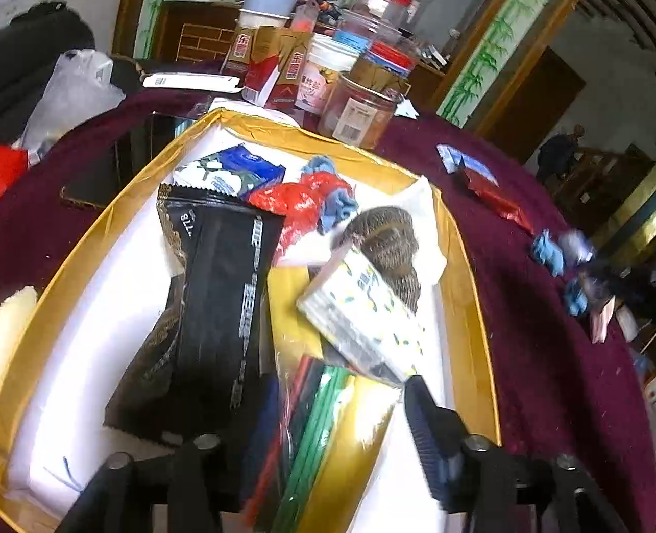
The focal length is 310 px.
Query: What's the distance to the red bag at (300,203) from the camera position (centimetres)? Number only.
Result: 20.0
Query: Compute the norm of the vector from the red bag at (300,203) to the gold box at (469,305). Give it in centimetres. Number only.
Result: 13.1
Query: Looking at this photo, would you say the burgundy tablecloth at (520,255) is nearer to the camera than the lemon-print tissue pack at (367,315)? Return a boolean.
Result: False
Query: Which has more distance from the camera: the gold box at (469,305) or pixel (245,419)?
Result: gold box at (469,305)
